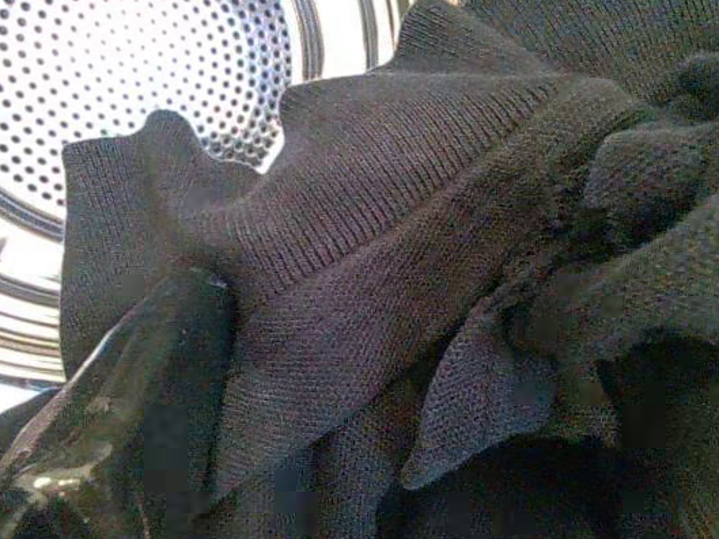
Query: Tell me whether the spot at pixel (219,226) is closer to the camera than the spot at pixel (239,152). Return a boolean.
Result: True
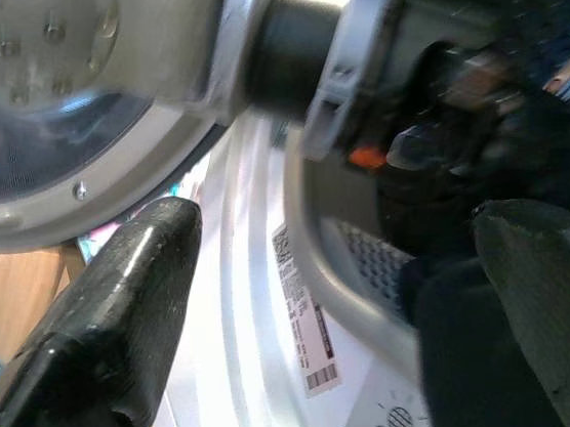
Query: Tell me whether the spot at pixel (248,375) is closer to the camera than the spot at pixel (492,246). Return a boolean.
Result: False
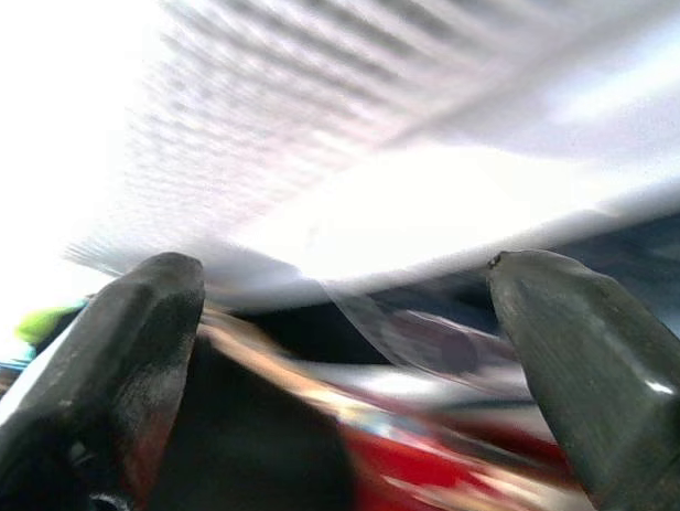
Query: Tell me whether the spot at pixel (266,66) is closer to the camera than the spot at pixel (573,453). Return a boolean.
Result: False
